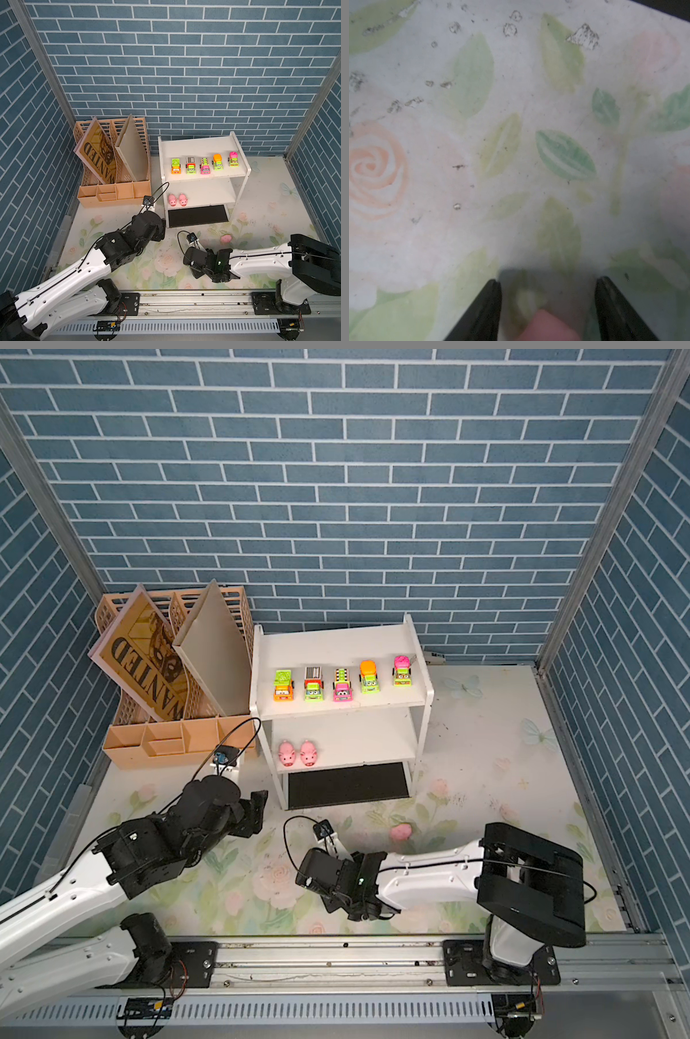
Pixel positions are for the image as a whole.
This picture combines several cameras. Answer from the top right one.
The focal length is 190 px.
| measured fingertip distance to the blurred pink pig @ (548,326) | 0.8 in |
